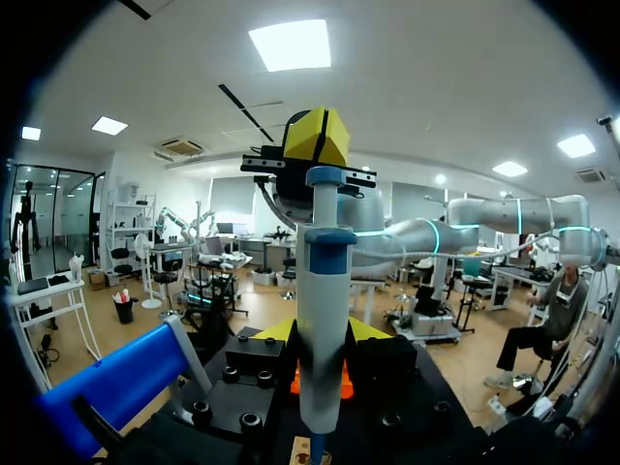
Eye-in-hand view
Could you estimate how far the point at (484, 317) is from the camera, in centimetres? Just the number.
228.8

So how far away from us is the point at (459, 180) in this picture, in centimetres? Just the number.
384.2

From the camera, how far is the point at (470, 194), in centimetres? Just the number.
474.1

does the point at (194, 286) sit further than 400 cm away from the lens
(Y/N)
N

